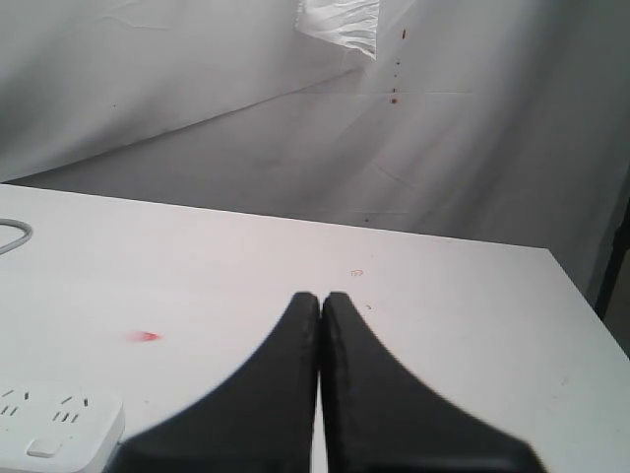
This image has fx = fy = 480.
What's the depth to the spot at (601, 119)?
around 1.002m
Camera-to-spot at (449, 264) range?
around 0.652m
How far does the spot at (234, 173) lie from the point of view of this shot?
around 1.025m
Report the depth value at the spot at (129, 173).
around 1.007m
Is the spot at (591, 222) farther from the camera than the spot at (173, 405), or is it the other way around?
the spot at (591, 222)
The spot at (591, 222) is how far from the spot at (129, 173)?
around 1.016m
